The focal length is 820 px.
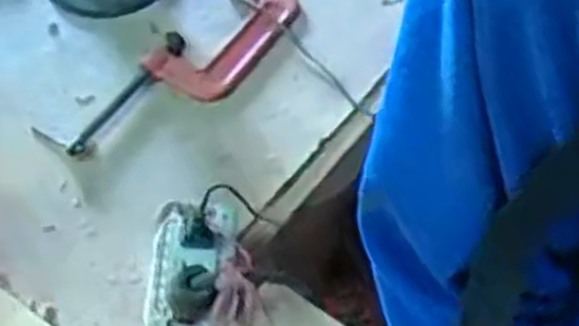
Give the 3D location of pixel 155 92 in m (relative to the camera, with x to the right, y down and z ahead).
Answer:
(-0.127, -0.067, 0.770)

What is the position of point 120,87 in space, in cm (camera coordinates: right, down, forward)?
(-16.4, -7.4, 79.0)

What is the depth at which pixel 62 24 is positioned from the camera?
0.812 meters

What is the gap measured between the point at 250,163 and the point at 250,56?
0.404 ft

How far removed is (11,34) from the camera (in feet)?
2.655

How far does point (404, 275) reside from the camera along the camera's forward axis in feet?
1.160

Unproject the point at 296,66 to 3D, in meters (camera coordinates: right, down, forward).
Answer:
(0.007, -0.093, 0.792)

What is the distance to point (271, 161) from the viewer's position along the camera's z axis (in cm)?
74.7

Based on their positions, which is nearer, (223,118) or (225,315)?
(225,315)

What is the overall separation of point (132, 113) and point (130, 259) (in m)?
0.147

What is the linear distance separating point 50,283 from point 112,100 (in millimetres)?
194

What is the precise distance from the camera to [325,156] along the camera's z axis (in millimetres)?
748

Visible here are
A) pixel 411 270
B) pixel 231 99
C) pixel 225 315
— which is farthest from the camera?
pixel 231 99

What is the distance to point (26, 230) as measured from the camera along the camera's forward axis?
0.706 m

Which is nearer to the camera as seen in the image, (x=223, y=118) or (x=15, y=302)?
(x=15, y=302)

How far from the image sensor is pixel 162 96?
77.1 cm

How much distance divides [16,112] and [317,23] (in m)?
0.311

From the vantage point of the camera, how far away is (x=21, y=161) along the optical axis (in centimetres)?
74.5

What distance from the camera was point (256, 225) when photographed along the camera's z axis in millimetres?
703

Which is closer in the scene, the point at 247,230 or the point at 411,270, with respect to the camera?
the point at 411,270

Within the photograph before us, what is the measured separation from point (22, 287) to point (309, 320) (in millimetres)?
245

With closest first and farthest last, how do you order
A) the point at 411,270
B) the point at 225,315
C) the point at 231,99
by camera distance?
the point at 411,270 → the point at 225,315 → the point at 231,99

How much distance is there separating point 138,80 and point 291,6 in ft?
0.580
